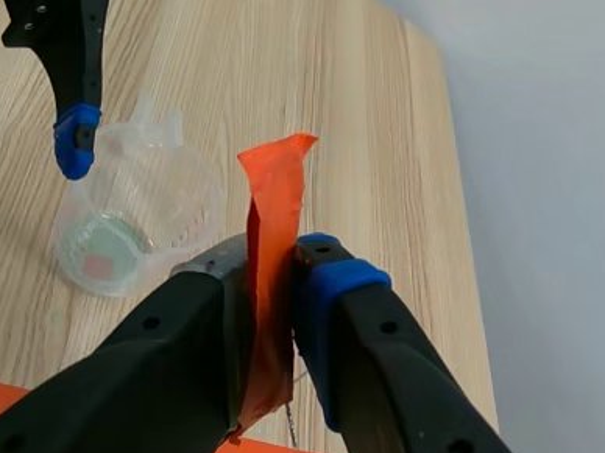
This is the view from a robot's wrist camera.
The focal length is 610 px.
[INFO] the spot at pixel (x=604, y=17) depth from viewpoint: 77 cm
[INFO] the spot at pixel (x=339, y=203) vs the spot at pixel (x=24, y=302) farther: the spot at pixel (x=339, y=203)
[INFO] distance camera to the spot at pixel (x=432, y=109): 81 cm
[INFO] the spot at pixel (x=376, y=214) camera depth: 63 cm
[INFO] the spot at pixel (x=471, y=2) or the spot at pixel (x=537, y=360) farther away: the spot at pixel (x=537, y=360)
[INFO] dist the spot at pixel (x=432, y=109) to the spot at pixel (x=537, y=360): 54 cm
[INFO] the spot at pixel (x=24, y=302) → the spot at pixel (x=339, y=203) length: 31 cm
